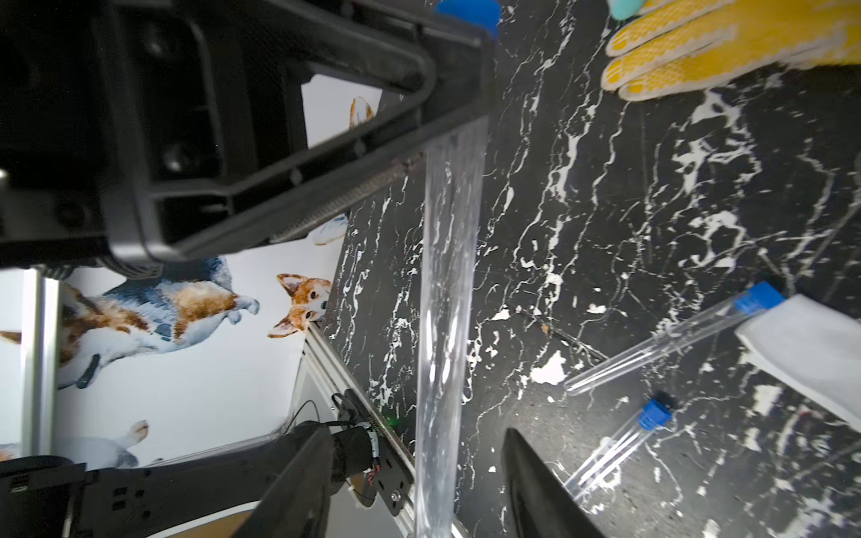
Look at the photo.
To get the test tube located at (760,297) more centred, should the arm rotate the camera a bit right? Yes
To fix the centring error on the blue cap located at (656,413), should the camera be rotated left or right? Right
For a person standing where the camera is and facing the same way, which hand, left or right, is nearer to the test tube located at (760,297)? Right
